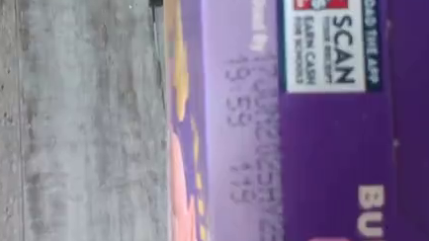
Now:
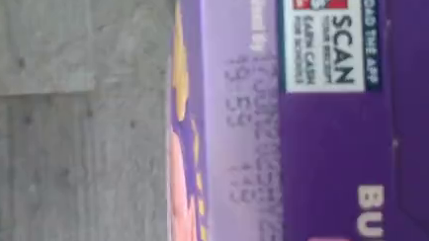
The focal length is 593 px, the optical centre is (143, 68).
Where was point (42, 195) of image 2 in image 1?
out of view
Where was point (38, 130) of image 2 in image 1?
out of view
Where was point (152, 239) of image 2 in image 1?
out of view
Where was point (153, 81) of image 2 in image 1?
out of view
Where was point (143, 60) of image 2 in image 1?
out of view
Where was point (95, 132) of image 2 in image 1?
out of view
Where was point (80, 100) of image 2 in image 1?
out of view
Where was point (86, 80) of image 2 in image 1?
out of view
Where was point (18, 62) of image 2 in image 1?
out of view
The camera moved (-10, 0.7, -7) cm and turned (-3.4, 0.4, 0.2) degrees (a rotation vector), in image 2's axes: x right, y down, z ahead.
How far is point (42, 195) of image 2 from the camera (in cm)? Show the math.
Match in image 1: out of view, so can't triangulate
Depth ~ 43.9 cm
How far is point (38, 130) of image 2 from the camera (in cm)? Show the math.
Match in image 1: out of view, so can't triangulate
Depth ~ 44.0 cm
